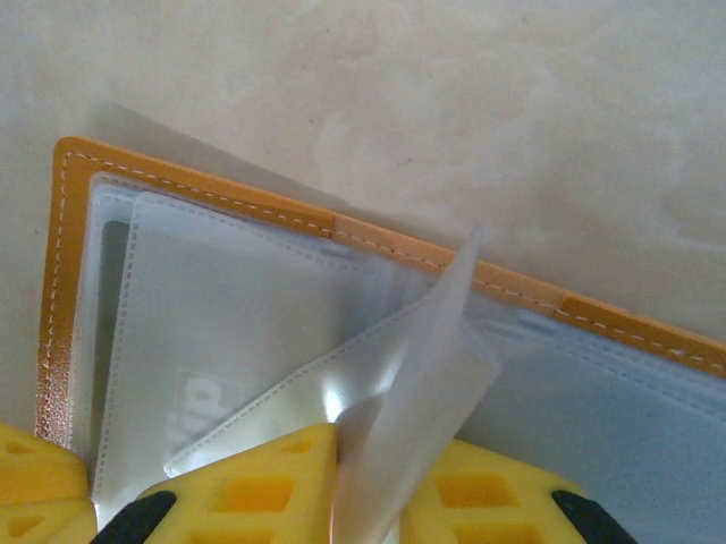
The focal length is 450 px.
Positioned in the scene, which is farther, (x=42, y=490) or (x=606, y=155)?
(x=42, y=490)

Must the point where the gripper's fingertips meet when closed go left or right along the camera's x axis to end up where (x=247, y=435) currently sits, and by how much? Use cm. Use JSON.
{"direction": "left", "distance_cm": 2.5}

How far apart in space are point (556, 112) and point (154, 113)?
0.260 feet

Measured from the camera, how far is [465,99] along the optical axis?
0.078 m

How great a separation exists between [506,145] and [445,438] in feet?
0.171

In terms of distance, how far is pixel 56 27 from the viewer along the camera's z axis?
96 millimetres

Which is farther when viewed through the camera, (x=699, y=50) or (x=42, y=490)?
(x=42, y=490)

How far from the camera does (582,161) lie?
0.075m

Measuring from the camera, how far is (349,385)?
8.5cm

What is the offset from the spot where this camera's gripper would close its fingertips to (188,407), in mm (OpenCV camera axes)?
(-37, -8, 0)

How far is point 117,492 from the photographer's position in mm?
102

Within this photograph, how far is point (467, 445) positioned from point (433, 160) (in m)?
0.051

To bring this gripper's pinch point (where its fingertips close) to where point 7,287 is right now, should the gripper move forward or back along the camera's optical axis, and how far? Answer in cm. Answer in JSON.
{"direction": "forward", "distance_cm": 1.8}

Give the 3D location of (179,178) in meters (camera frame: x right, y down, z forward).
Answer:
(-0.035, -0.019, 0.086)

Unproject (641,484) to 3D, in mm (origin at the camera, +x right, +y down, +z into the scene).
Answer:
(49, 37, 78)

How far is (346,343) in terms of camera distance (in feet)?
0.274

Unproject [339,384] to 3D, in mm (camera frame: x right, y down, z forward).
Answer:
(-4, 21, 85)

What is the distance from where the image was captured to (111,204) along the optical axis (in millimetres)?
87

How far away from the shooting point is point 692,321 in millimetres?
75

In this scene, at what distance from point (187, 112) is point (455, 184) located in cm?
5.7

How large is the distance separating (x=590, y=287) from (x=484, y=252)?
1.9cm

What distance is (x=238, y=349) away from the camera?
88 mm

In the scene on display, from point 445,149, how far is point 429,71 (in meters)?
0.014

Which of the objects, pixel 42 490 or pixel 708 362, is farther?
pixel 42 490

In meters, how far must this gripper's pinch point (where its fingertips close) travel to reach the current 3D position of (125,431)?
0.053
